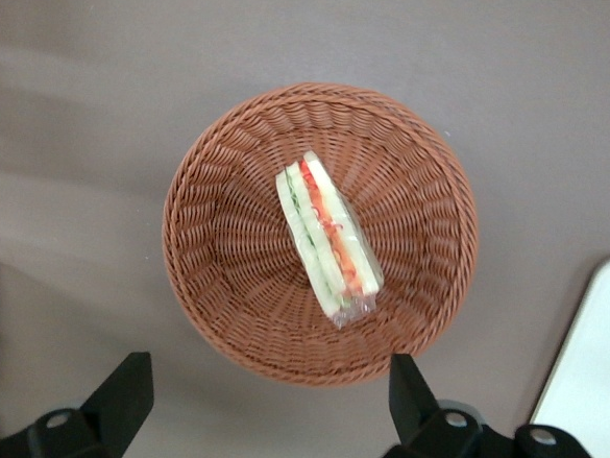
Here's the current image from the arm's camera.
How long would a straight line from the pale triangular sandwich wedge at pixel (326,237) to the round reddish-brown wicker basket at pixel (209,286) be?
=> 6.2 inches
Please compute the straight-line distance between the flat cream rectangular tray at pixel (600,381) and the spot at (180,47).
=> 22.7 inches
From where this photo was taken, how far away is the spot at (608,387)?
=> 17.9 inches
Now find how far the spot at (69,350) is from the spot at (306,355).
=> 11.3 inches
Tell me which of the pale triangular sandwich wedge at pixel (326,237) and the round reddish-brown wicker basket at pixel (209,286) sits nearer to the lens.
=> The pale triangular sandwich wedge
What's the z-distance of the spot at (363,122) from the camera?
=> 14.5 inches
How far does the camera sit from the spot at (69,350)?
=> 18.8 inches
